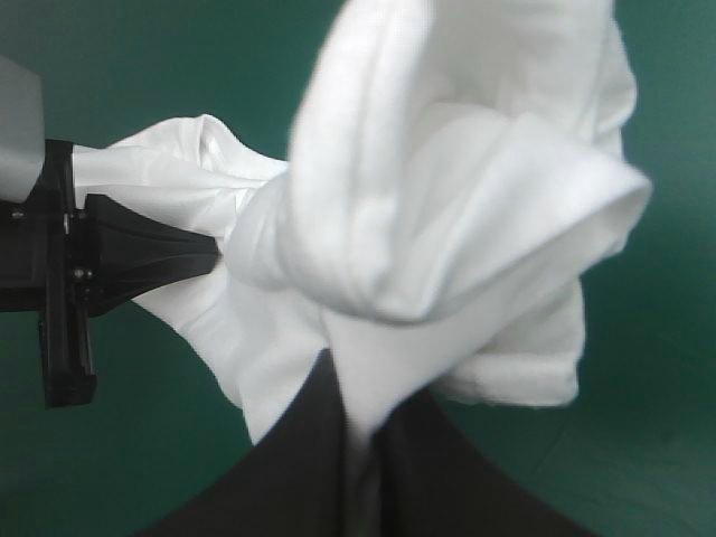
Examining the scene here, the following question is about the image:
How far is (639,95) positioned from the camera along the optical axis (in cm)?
21.1

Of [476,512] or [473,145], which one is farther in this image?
[473,145]

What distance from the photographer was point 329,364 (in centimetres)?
10.8

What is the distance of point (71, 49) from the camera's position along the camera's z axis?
523 mm

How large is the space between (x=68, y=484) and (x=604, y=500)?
0.42 m

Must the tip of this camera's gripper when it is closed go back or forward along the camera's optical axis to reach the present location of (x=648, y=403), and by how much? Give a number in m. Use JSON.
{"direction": "forward", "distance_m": 0.078}

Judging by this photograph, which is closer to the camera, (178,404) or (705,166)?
(705,166)

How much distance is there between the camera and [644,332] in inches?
7.99

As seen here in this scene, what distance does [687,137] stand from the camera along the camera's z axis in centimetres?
20.0

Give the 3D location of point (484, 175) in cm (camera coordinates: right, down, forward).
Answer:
(2.6, -1.4, 11.1)

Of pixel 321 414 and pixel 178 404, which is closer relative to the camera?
pixel 321 414

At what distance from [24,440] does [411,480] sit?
55.4 cm

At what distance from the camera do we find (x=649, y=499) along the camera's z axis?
0.646 ft

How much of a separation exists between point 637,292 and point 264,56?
25.7 cm

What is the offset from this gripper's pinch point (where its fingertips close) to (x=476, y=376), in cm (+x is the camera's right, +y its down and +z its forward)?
(2.5, -0.2, 0.1)

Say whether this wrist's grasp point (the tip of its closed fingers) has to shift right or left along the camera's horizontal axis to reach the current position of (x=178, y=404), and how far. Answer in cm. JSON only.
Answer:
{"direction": "left", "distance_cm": 12.0}

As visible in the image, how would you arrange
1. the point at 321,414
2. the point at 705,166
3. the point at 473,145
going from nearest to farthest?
the point at 321,414, the point at 473,145, the point at 705,166

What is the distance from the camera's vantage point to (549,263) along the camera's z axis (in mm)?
116

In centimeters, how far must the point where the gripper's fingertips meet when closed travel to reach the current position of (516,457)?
13.6

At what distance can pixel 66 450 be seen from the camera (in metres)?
0.46

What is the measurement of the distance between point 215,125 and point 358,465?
0.31 m

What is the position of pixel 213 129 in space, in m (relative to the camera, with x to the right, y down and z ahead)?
(-0.095, -0.075, 0.367)

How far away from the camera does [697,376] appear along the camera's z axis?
19.2 centimetres

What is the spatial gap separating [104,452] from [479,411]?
31.4 cm

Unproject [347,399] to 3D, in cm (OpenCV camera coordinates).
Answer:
(-0.2, 2.7, 9.6)

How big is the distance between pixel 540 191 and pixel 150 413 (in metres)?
0.35

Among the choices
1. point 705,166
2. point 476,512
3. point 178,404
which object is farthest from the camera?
point 178,404
